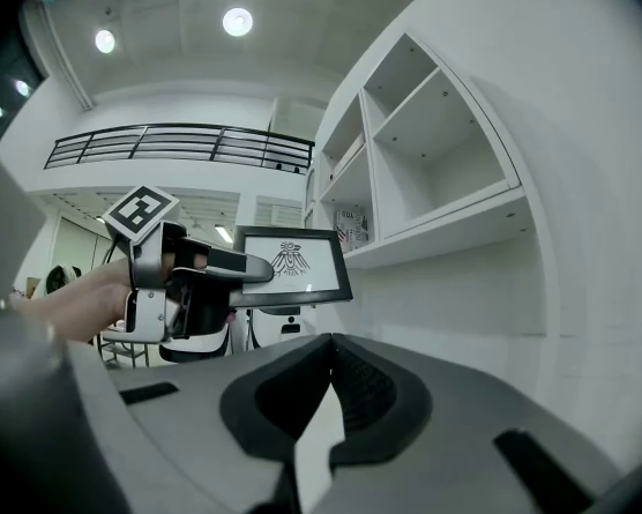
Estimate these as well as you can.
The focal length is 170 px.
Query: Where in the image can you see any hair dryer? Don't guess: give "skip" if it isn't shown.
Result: skip
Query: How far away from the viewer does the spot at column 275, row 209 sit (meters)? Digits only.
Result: 2.952
